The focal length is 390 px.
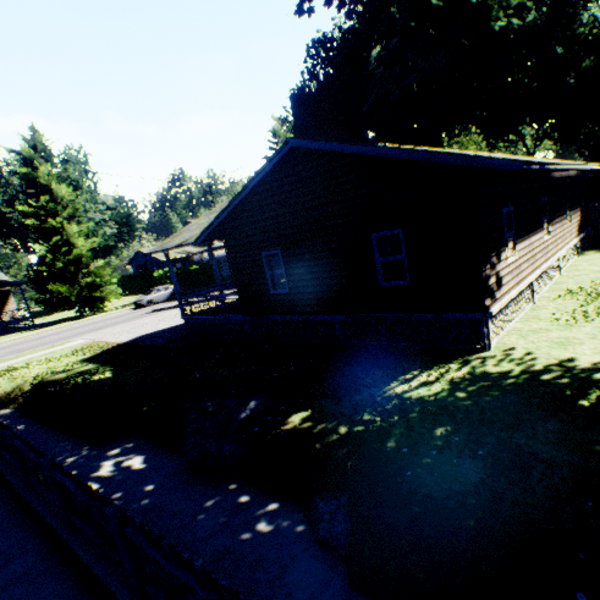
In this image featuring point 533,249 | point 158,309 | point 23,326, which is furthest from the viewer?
point 23,326

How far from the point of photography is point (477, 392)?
7.90 meters

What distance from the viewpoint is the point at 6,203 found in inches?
2115

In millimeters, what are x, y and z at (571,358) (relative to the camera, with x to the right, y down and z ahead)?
(6312, 1362, 8486)

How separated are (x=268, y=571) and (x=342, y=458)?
81.9 inches

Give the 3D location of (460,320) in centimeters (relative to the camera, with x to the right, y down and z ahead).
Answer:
(444, 58, 1042)

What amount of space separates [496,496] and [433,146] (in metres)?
56.1

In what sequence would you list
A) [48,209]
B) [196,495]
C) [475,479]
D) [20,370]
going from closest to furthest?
[475,479] < [196,495] < [20,370] < [48,209]

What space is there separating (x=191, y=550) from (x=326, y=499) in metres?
2.50

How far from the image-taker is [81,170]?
59036 millimetres

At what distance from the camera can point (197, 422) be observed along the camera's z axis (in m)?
9.62

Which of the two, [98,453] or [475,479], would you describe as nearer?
[475,479]

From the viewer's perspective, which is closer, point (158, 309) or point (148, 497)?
point (148, 497)

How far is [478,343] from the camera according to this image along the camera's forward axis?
1019 cm

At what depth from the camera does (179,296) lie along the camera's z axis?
20224mm

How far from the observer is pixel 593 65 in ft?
118

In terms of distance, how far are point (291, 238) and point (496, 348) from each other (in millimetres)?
7567

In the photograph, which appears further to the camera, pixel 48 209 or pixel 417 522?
pixel 48 209

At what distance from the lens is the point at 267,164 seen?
12944 mm

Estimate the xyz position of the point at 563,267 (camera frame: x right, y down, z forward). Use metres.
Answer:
(12.75, -1.58, 17.91)

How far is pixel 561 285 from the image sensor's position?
15.2 m

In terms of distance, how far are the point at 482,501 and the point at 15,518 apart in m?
9.95

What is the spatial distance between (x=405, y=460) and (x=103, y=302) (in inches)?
1732
